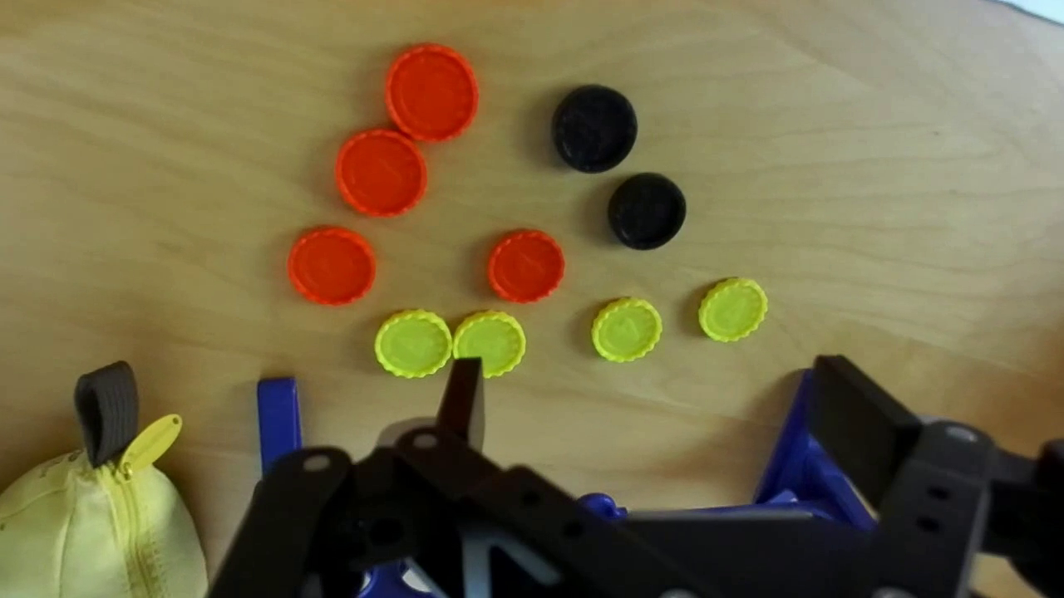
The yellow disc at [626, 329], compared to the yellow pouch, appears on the right side in the image.
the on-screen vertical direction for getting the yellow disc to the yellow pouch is down
